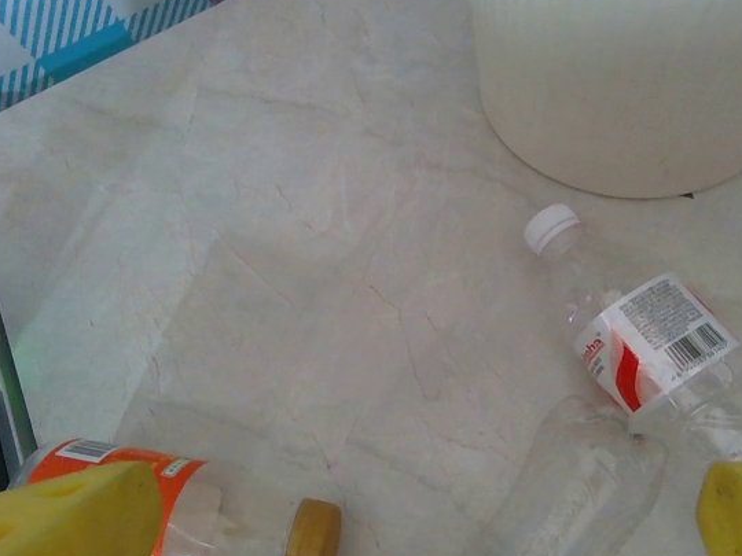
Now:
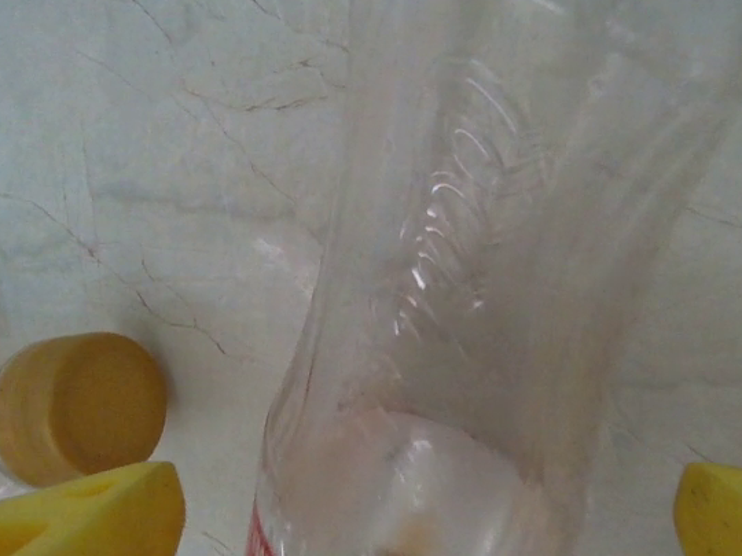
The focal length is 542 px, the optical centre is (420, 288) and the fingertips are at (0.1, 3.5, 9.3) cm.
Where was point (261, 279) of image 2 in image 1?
[417, 516]
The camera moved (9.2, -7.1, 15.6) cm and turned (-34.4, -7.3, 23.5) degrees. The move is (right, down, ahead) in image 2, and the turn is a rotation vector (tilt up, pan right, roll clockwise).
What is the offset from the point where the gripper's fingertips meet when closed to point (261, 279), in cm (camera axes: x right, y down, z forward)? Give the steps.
Match in image 1: (417, 516)
Lens distortion: small
Without the rotation = (417, 516) rotated by (34.4, 7.3, -23.5) degrees = (506, 155)
Disparity in x = 506 - 261 = 245 px
Pixels from centre = 506 - 420 = 86 px
Depth = (focal length * move right - pixels from centre * move ahead) / disparity = (542 * 9.2 - 86 * 15.6) / 245 = (4986.4 - 1341.6) / 245 = 3644.8 / 245 = 14.9 cm
Right of the camera = (x - centre x) * depth / focal length = (261 - 420) * 14.9 / 542 = -4.4 cm
Down from the camera = (y - centre y) * depth / focal length = (279 - 288) * 14.9 / 542 = -0.2 cm
Offset = (right, down, depth) - fingertips = (-4.4, -0.2, 14.9) - (0.1, 3.5, 9.3) = (-4.5, -3.7, 5.6) cm
Would closing now pinch that exact spot? no
